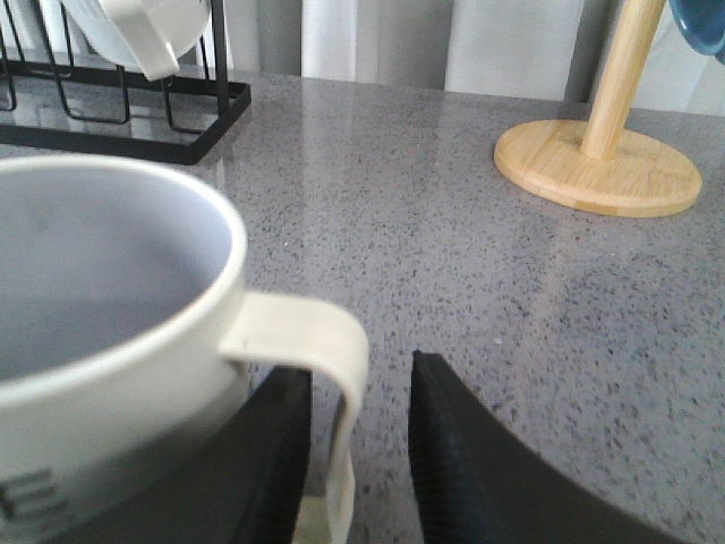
Question: Operator question: how far should I jog the arm left/right and up/down to center on the blue mug, in cm? Digits only. Count right and down as positive.
Answer: 19.7, -8.9

Question: Need depth of the blue mug from the camera. Report lengths in cm. Digits only.
Answer: 32.5

Question: sideways move needed to align with the cup at (144, 34), in cm? Digits only. Use signs: + is right.
Answer: -11.4

